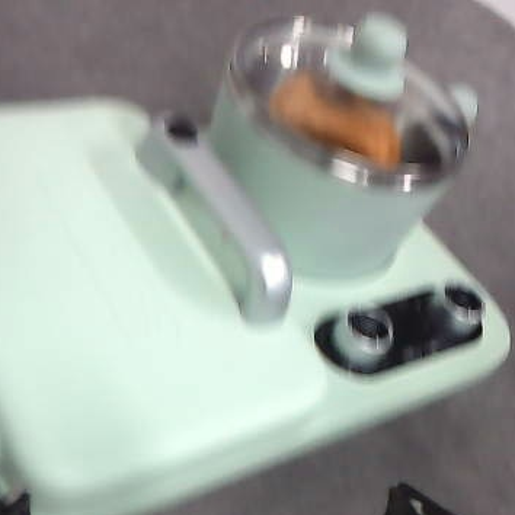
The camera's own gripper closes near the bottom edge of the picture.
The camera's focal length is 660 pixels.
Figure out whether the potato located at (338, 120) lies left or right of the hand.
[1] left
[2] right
[2]
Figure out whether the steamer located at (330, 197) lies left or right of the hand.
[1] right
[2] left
[1]
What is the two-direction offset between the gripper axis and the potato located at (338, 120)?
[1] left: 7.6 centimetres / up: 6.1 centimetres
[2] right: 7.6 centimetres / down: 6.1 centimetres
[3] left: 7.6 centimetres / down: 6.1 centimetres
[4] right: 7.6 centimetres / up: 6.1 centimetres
[4]
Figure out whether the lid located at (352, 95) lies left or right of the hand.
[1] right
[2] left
[1]
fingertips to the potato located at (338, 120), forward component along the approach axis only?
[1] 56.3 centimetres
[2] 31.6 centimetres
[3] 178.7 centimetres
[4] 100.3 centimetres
[2]
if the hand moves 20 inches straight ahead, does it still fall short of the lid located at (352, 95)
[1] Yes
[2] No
[2]
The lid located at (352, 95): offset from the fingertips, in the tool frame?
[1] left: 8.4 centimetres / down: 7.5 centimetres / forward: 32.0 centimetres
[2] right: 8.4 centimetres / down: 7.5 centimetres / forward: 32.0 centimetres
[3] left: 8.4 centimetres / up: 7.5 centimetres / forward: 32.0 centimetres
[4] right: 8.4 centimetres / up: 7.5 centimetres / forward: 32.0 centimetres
[4]
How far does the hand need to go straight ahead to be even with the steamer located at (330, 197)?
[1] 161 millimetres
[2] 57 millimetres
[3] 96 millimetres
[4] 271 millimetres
[4]
